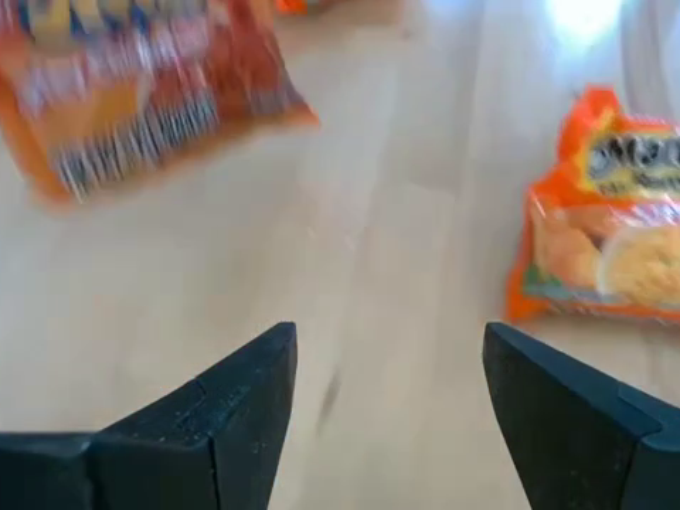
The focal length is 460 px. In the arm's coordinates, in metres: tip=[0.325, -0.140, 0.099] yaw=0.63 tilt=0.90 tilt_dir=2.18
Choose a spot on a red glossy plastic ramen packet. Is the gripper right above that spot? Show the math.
Red glossy plastic ramen packet: at (658, 241)
Spot straight below the gripper: (365, 431)
Gap right in the image ≈ 0.127 m
Gap up in the image ≈ 0.069 m
Image right, in the arm's axes = (cos(yaw), sin(yaw)) = (cos(0.63), sin(0.63)) = (0.808, 0.589)
Image up, in the arm's axes = (-sin(yaw), cos(yaw)) = (-0.589, 0.808)
Move = gap right × image right + gap up × image up = 0.127 × (0.808, 0.589) + 0.069 × (-0.589, 0.808) = (0.062, 0.131) m
Goal = tip + move = (0.325, -0.140) + (0.062, 0.131) = (0.387, -0.009) m
Distance to move = √(0.062² + 0.131²) = 0.145 m
Lined up (within 0.02 m)? 0.145 ≥ 0.02, so no
